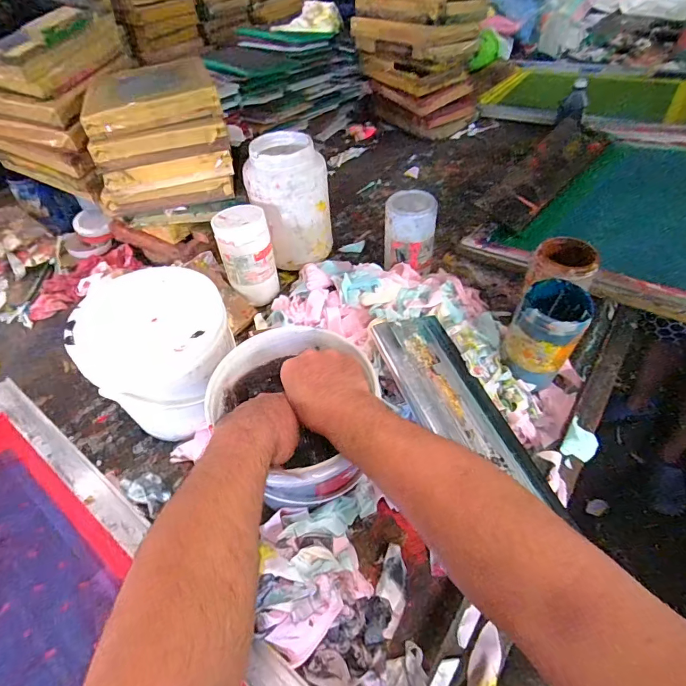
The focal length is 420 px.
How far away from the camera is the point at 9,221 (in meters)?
1.02

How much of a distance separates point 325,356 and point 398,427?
0.13 metres

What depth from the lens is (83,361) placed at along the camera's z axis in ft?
1.76

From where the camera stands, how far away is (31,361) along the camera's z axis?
79.9 centimetres

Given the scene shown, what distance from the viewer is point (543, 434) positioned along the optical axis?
65.1 cm

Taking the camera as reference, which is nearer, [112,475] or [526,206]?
[112,475]

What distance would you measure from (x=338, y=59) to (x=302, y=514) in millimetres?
1528

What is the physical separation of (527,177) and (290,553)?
0.96 meters

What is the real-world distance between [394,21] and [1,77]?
101.7 cm

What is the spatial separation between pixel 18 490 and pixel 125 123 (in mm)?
615

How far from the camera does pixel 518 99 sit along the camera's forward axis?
1.54 metres

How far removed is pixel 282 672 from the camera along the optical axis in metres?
0.44

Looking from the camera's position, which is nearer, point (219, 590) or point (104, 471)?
point (219, 590)

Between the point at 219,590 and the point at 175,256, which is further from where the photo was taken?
the point at 175,256

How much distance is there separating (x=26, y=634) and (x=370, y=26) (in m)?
1.62

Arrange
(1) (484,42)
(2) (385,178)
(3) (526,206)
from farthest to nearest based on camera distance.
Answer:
(1) (484,42) > (2) (385,178) > (3) (526,206)

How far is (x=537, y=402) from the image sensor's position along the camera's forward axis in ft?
2.19

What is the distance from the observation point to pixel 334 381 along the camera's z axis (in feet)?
1.50

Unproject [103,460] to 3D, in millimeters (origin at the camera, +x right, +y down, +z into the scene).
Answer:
(-363, 178, 638)

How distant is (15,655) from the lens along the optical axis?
18.81 inches

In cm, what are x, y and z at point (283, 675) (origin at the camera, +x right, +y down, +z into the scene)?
(-6.2, 34.6, 43.7)

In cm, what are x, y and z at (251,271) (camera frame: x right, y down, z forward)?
(-17.1, -13.4, 78.4)

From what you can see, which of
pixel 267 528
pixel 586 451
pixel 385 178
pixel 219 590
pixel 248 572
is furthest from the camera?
pixel 385 178
